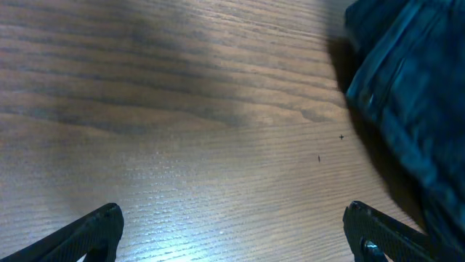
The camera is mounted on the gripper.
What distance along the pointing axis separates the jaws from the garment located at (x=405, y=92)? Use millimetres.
127
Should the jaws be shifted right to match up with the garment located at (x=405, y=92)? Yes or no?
Yes.
